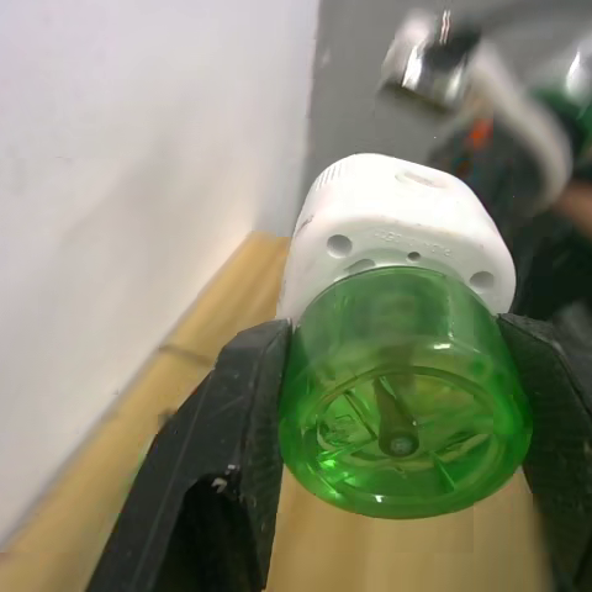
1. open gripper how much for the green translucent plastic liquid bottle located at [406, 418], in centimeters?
Just about 3.9 cm.
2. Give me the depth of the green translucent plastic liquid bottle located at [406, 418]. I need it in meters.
About 0.082 m.
